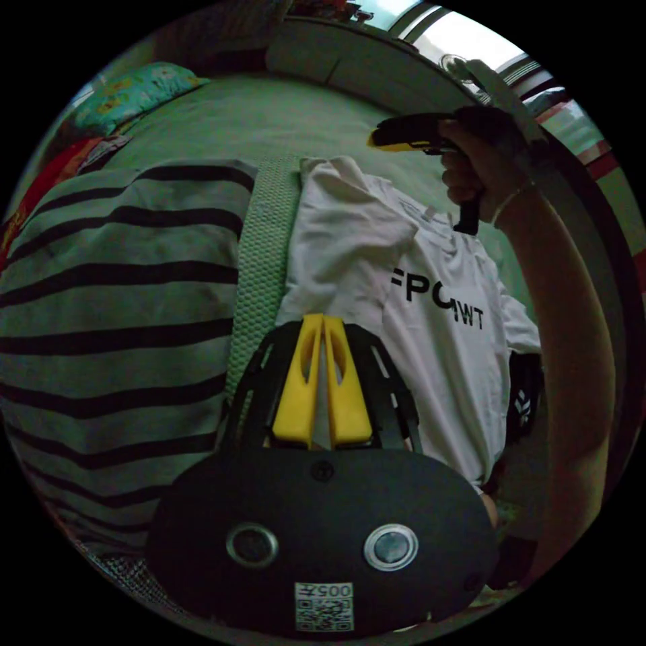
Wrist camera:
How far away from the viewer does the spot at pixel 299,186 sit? 11.6 inches
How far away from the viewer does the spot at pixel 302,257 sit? 9.8 inches
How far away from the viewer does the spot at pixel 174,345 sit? 4.5 inches
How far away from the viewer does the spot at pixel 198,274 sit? 4.9 inches
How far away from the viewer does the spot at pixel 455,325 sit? 14.7 inches
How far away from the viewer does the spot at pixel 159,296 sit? 4.1 inches
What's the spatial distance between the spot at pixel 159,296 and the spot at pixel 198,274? 1.4 inches
